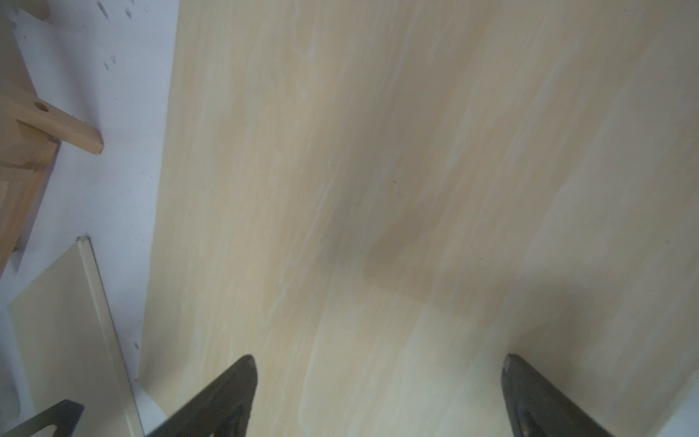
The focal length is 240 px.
Is the point at column 502, row 45 in front of the point at column 125, row 82, as seen from the camera? True or false?
true

closer to camera: the point at column 557, row 131 or the point at column 130, row 185?
the point at column 557, row 131

Estimate the distance that separates the point at column 563, row 58 and the point at column 502, row 45.
2.0 centimeters

Estimate the distance between the camera and the point at column 645, row 400.
8.2 centimeters

How far does the point at column 500, row 149 lie from the point of view of this shot?
9.5 centimeters

how about the point at column 563, row 58, is it farther than 6 centimeters from the camera
True or false?
true

I want to know how far the point at column 130, row 185 is from the point at column 645, row 400.
32.0 centimeters

